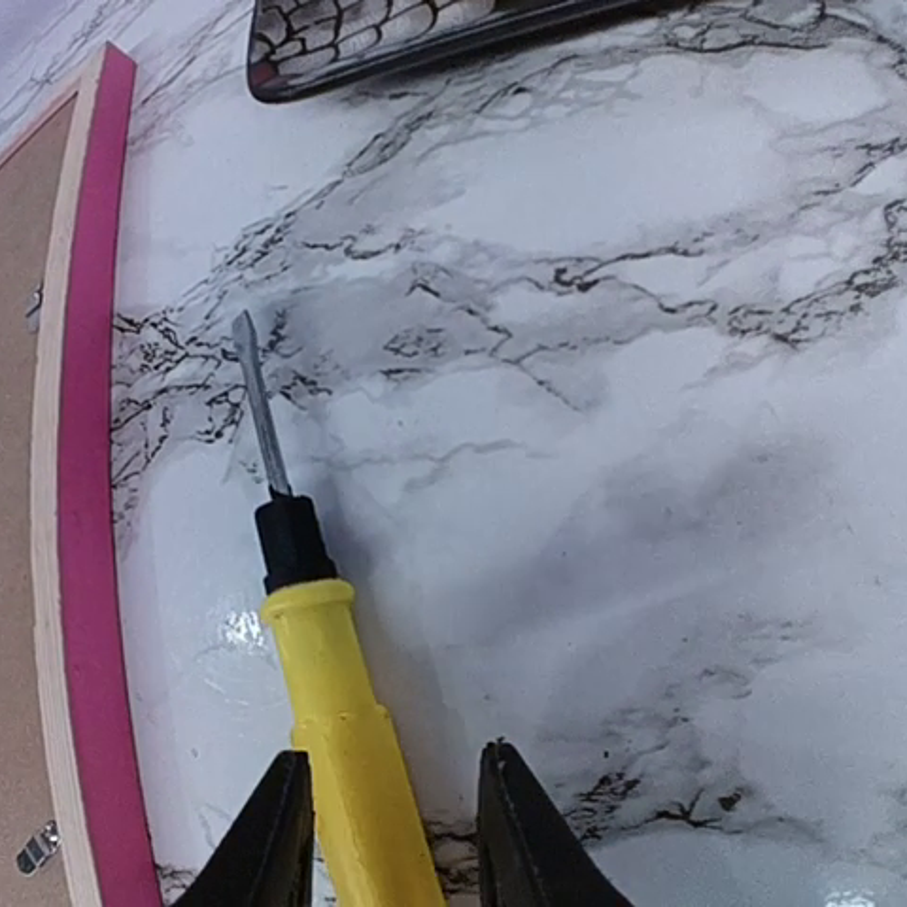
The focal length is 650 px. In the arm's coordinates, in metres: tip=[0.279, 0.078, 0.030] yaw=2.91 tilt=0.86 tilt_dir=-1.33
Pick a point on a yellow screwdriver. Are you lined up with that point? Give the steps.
Yellow screwdriver: at (339, 720)
Going straight down, the gripper lands at: (451, 755)
Offset right in the picture ≈ -0.014 m
Offset up in the picture ≈ 0.008 m
Picture right, in the arm's axes = (cos(yaw), sin(yaw)) = (cos(2.91), sin(2.91)) = (-0.973, 0.230)
Picture up, in the arm's axes = (-sin(yaw), cos(yaw)) = (-0.230, -0.973)
Move = offset right * picture right + offset up * picture up = -0.014 * (-0.973, 0.230) + 0.008 * (-0.230, -0.973) = (0.012, -0.011) m
Goal = tip + move = (0.279, 0.078) + (0.012, -0.011) = (0.291, 0.067) m
Length of the move = sqrt(0.012^2 + (-0.011)^2) = 0.016 m
Lined up (within 0.02 m)? 0.016 < 0.02, so yes
